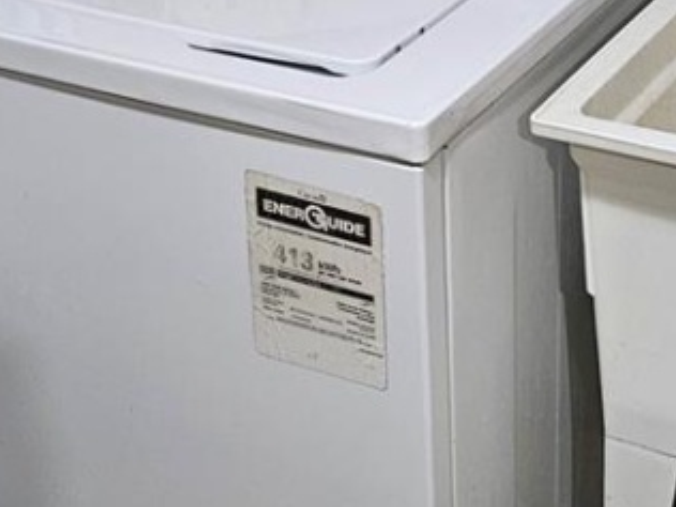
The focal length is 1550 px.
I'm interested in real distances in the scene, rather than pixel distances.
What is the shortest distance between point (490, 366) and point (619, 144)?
0.26 meters

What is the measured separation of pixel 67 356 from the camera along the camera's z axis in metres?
1.41

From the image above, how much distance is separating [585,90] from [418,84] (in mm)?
148

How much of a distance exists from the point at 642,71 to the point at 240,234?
1.19 ft

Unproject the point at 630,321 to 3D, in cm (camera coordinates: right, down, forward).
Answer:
(24, 6, 129)

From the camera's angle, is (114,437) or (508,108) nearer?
(508,108)

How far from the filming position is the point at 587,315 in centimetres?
151

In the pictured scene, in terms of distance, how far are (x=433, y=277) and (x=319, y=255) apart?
0.30 feet

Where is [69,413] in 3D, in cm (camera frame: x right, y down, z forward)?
(-24, 15, 145)

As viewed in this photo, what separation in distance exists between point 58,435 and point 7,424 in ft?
0.21

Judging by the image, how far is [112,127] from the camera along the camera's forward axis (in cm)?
125

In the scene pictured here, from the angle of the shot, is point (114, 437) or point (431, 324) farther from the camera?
point (114, 437)

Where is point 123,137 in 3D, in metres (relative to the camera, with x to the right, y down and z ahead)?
(-0.17, -0.09, 1.25)

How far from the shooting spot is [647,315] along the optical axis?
1274 mm

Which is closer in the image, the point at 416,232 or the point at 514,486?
the point at 416,232

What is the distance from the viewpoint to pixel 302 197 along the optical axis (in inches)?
46.5

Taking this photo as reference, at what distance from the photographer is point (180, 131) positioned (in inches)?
47.7

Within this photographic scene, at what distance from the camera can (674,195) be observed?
119 cm

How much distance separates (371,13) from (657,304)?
0.33 m

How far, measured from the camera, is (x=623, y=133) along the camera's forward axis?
1.15 meters

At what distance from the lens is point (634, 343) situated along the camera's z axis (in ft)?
4.27
